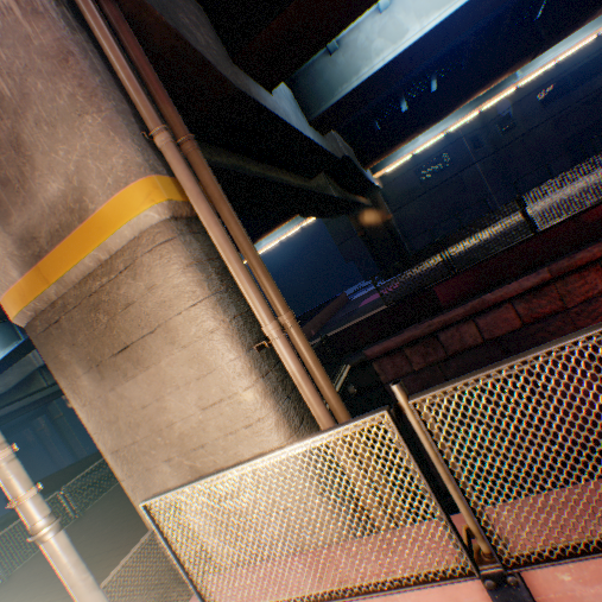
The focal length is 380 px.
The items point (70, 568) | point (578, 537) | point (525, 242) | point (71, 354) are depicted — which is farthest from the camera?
point (525, 242)

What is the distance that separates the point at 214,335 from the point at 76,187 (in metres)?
2.38

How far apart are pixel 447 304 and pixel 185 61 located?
9.84m

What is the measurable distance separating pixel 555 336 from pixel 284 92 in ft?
36.1

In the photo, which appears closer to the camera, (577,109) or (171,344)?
(171,344)

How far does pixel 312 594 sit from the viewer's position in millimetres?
2629

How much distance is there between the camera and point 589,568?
2188 mm

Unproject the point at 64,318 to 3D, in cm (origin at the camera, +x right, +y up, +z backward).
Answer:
(-319, -25, -511)

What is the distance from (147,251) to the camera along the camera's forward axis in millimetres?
4497

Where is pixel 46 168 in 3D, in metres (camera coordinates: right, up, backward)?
(-3.04, 1.57, -4.62)

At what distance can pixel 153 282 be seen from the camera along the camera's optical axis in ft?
14.9

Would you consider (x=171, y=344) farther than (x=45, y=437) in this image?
No

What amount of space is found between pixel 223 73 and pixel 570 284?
421 inches

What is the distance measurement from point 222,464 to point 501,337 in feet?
33.7

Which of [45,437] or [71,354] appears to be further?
[45,437]

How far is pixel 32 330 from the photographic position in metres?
5.37

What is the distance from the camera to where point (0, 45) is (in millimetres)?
4476

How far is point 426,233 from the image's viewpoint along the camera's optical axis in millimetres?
42773

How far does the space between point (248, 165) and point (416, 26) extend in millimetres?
6588

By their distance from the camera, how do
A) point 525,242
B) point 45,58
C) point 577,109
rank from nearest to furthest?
point 45,58 < point 525,242 < point 577,109

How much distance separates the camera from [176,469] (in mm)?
5050

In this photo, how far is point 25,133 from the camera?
4.62m

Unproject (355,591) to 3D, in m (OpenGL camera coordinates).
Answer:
(0.37, -2.00, -2.51)
